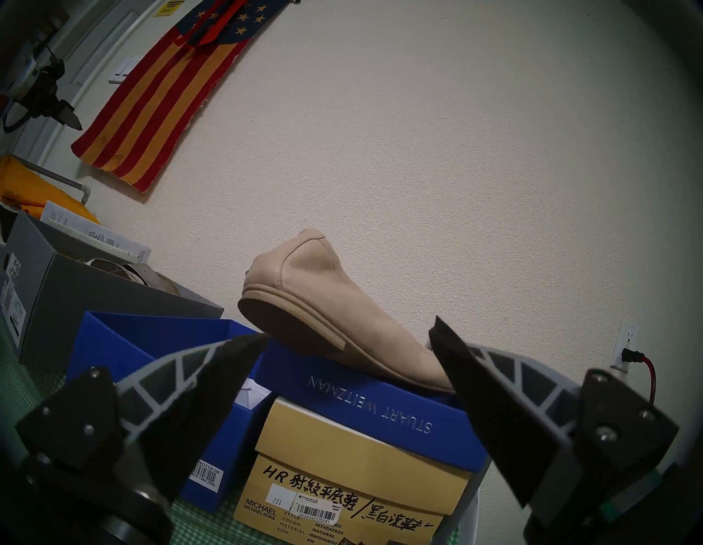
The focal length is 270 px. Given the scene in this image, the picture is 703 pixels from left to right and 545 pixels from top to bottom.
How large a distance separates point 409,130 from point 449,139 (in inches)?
3.55

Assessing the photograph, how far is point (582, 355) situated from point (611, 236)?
0.284m

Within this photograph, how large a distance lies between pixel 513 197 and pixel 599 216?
0.226 m

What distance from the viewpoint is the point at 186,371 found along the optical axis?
71 millimetres

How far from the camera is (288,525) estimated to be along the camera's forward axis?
142 millimetres

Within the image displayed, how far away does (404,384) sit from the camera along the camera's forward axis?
0.535 ft

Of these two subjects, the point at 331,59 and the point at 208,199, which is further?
the point at 331,59

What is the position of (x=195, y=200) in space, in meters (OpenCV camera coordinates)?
(-0.335, -0.147, 0.563)

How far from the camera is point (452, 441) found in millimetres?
147

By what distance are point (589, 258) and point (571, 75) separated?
54.2cm

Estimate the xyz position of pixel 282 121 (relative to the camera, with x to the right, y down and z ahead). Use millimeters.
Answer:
(-148, -330, 584)

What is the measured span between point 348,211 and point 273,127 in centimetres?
26.8

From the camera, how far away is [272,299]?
0.423ft

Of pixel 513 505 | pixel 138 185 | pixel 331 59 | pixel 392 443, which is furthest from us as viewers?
pixel 331 59

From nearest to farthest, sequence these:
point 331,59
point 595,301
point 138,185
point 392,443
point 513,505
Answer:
point 392,443 < point 513,505 < point 595,301 < point 138,185 < point 331,59

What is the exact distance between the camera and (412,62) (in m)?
0.600

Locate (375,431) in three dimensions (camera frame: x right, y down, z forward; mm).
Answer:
(17, 99, 153)

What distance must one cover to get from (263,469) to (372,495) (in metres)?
0.069

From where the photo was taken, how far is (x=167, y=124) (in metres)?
0.594

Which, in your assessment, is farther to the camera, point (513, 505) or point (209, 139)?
point (209, 139)

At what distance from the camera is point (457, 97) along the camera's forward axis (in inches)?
22.79

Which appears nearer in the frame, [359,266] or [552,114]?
[359,266]

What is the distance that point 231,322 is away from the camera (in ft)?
1.457
